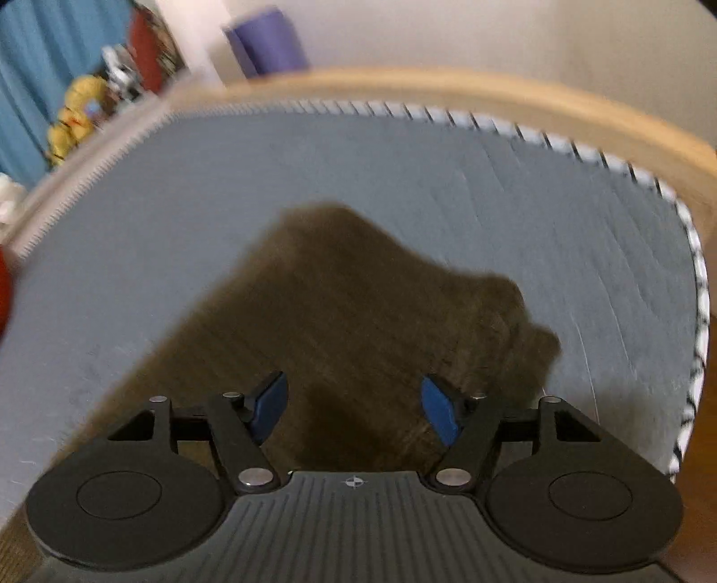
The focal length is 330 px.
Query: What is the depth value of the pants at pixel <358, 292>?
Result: 0.220m
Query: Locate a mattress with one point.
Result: <403, 170>
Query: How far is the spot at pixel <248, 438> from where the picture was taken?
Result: 0.071m
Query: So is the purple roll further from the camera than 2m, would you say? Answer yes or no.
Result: no
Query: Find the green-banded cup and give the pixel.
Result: green-banded cup not visible
